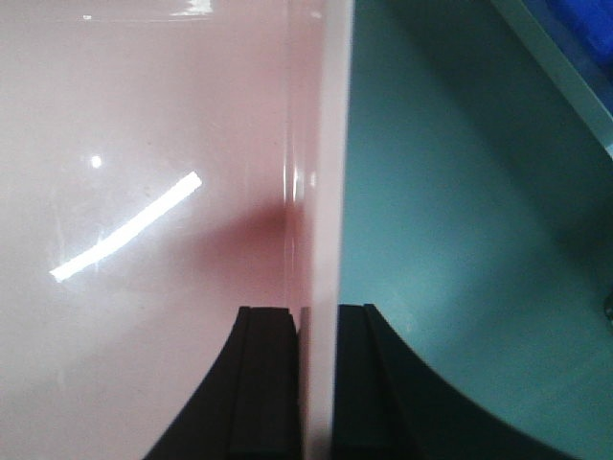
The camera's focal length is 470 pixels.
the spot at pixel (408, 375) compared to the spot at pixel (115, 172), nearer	the spot at pixel (408, 375)
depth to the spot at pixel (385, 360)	9 centimetres
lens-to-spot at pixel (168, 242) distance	19 centimetres
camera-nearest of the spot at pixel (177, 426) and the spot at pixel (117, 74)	the spot at pixel (177, 426)
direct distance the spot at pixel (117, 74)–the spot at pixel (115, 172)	4 centimetres
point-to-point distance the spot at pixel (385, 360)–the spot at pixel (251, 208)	12 centimetres
